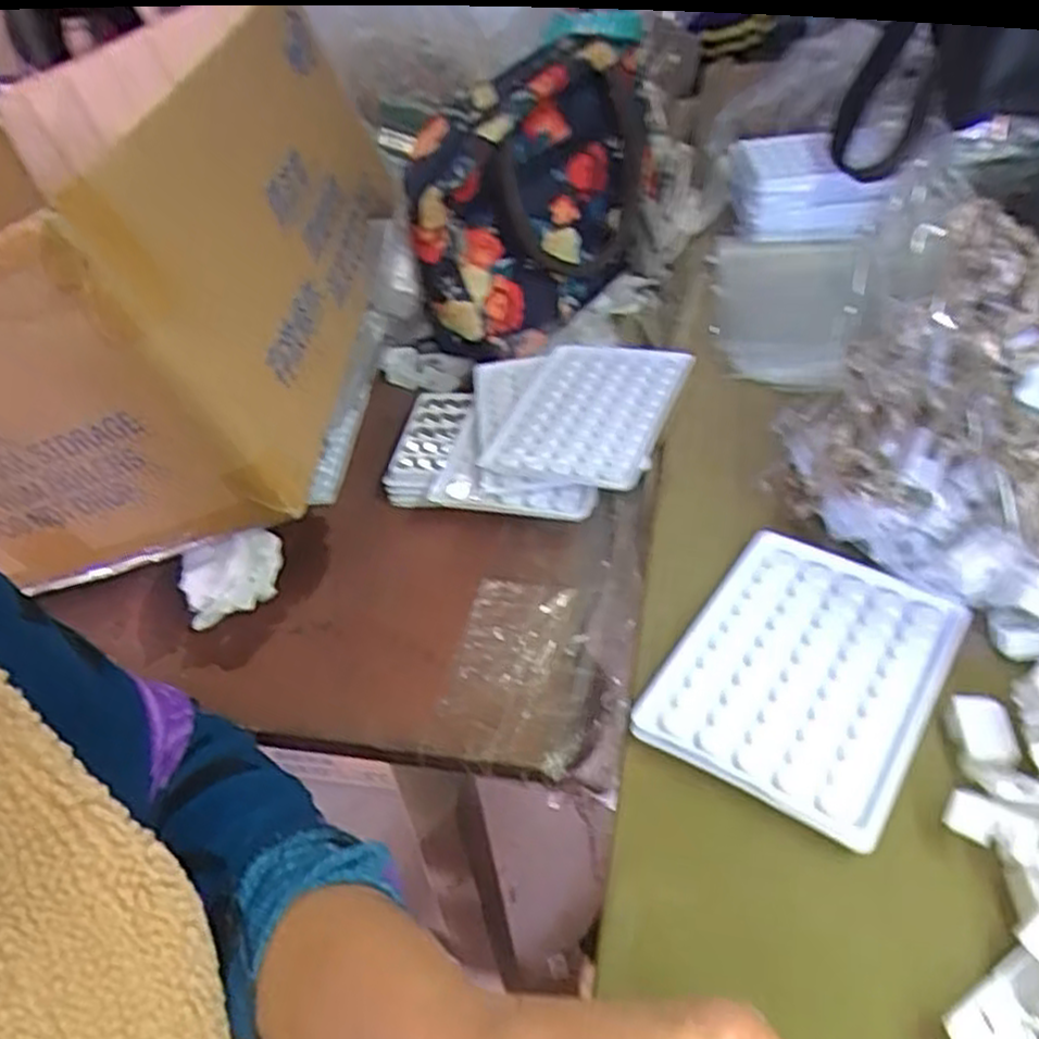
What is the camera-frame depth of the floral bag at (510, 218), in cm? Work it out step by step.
Opposite edges: (526, 56), (524, 353)
Physical size across the line of sight ≈ 21.1 cm
Size in pixels = sqrt((526 - 524)^2 + (353 - 56)^2) = 297 px
Focal length ≈ 860 px
Distance from the camera = focal length * physical size / size in pixels = 860 * 21.1 / 297 = 61.1 cm
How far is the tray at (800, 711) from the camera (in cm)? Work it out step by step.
Opposite edges: (690, 623), (921, 738)
Physical size across the line of sight ≈ 10.7 cm
Size in pixels = sqrt((921 - 690)^2 + (738 - 623)^2) = 258 px
Distance from the camera = focal length * physical size / size in pixels = 860 * 10.7 / 258 = 35.7 cm
